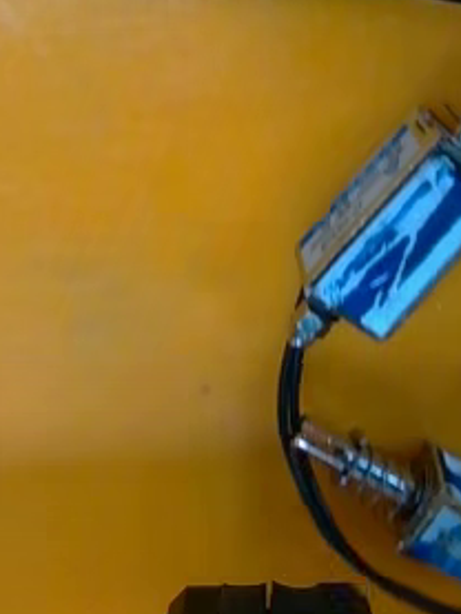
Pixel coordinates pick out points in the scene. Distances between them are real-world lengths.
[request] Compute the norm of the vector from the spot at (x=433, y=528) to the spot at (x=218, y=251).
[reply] about 5.5 centimeters
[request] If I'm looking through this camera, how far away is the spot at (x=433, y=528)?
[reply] about 14.1 centimeters
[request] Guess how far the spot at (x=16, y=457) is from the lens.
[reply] about 15.8 centimeters
